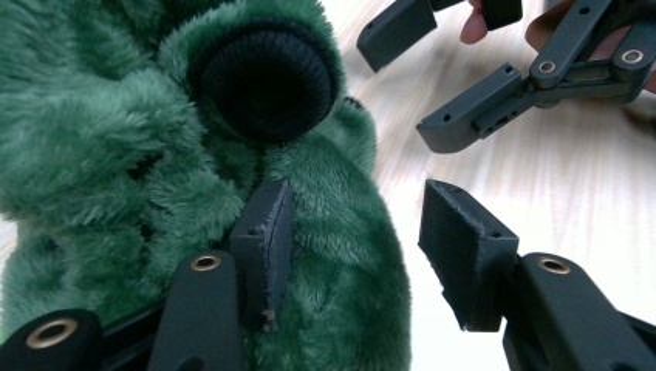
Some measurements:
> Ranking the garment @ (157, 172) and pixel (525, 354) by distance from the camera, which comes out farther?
the garment @ (157, 172)
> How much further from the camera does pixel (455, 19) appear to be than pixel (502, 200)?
84 millimetres
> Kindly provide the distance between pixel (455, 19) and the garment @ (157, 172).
242 millimetres
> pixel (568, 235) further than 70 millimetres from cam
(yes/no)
yes
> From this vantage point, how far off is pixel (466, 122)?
131 millimetres
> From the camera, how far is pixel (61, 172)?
73 millimetres
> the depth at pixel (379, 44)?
173 millimetres
